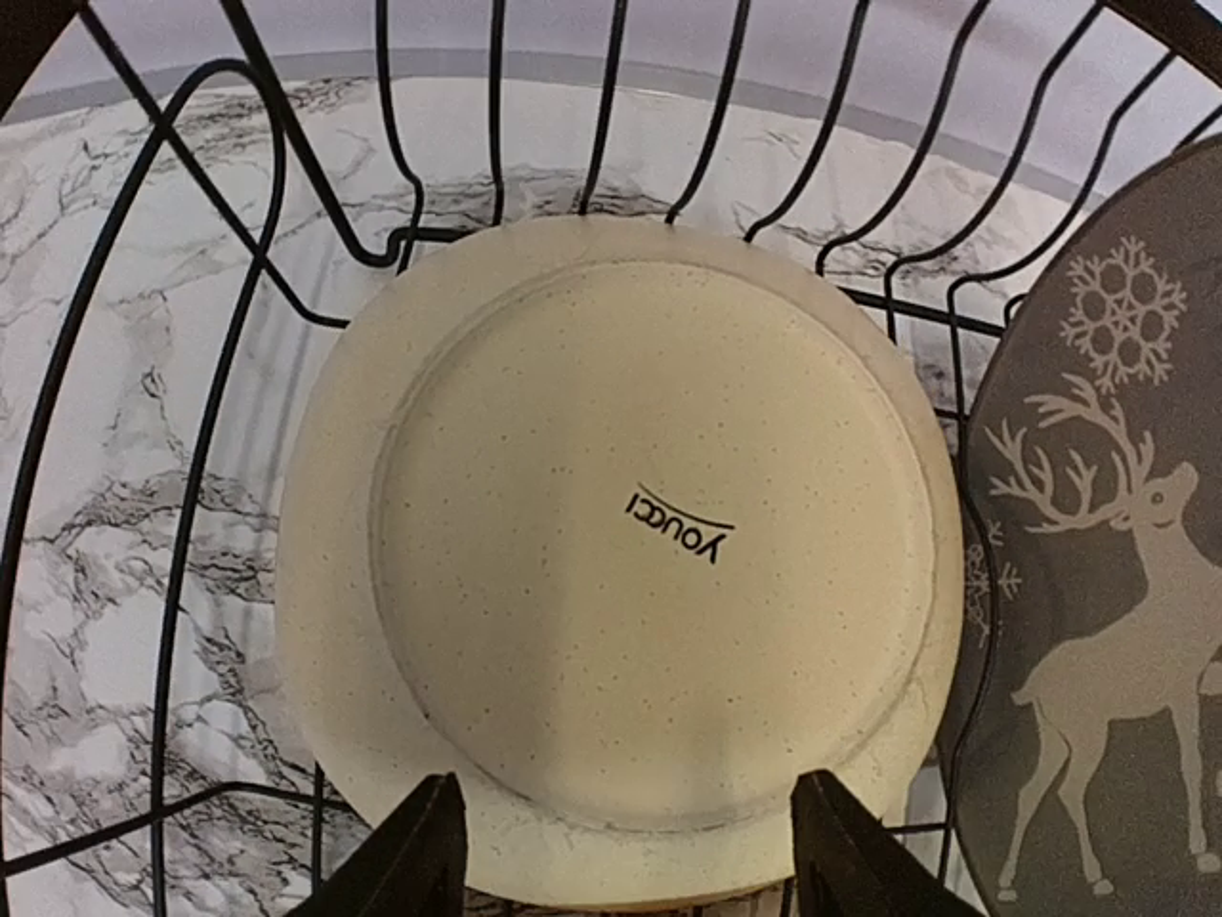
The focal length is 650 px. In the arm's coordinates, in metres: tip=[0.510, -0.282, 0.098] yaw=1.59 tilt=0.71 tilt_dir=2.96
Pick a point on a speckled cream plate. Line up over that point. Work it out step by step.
Speckled cream plate: pixel (621, 568)
Where the gripper would land: (601, 768)
Error right in the image ~ 0.005 m
Error up in the image ~ 0.044 m
Image right, in the arm's axes = (cos(yaw), sin(yaw)) = (cos(1.59), sin(1.59)) = (-0.019, 1.000)
Image up, in the arm's axes = (-sin(yaw), cos(yaw)) = (-1.000, -0.019)
Move = error right * image right + error up * image up = 0.005 * (-0.019, 1.000) + 0.044 * (-1.000, -0.019) = (-0.044, 0.004) m
Target = tip + move = (0.510, -0.282) + (-0.044, 0.004) = (0.466, -0.278) m
Length of the move = sqrt((-0.044)**2 + 0.004**2) = 0.044 m
Lined up to begin with (within 0.02 m)? 0.044 >= 0.02, so no
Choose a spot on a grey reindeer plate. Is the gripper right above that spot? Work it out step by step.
Grey reindeer plate: pixel (1093, 755)
Where the gripper would land: (601, 768)
Error right in the image ~ 0.128 m
Error up in the image ~ -0.013 m (measured in the arm's xy plane; from this camera angle, the point appears above the landing spot)
Image right, in the arm's axes = (cos(yaw), sin(yaw)) = (cos(1.59), sin(1.59)) = (-0.019, 1.000)
Image up, in the arm's axes = (-sin(yaw), cos(yaw)) = (-1.000, -0.019)
Move = error right * image right + error up * image up = 0.128 * (-0.019, 1.000) + (-0.013) * (-1.000, -0.019) = (0.011, 0.128) m
Target = tip + move = (0.510, -0.282) + (0.011, 0.128) = (0.521, -0.154) m
Length of the move = sqrt(0.011**2 + 0.128**2) = 0.128 m
Lined up (within 0.02 m)? 0.128 >= 0.02, so no
